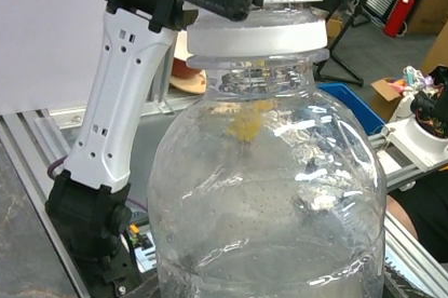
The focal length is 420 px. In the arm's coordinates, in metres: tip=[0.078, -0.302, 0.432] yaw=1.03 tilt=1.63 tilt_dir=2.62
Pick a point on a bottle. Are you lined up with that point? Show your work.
Bottle: at (267, 190)
Where the gripper would land if lowered vertically: (279, 258)
Error right in the picture ~ -0.019 m
Error up in the picture ~ -0.028 m, after correcting for the viewing angle (in raw pixels, the point is above the landing spot)
Picture right, in the arm's axes = (cos(yaw), sin(yaw)) = (cos(1.03), sin(1.03)) = (0.515, 0.857)
Picture up, in the arm's axes = (-sin(yaw), cos(yaw)) = (-0.857, 0.515)
Move = error right * picture right + error up * picture up = -0.019 * (0.515, 0.857) + (-0.028) * (-0.857, 0.515) = (0.014, -0.031) m
New position = tip + move = (0.078, -0.302) + (0.014, -0.031) = (0.092, -0.333) m
Length of the move = sqrt(0.014**2 + (-0.031)**2) = 0.034 m
Lined up (within 0.02 m)? 0.034 >= 0.02, so no
